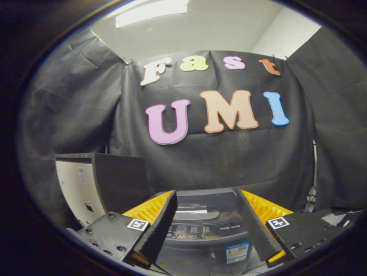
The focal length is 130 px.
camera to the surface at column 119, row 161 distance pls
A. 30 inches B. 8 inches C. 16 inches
C
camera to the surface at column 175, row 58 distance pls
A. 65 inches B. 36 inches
B
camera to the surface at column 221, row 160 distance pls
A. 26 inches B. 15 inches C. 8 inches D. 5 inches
A
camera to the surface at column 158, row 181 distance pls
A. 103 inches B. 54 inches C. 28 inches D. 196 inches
C
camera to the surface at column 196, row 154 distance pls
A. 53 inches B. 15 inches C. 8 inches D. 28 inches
D
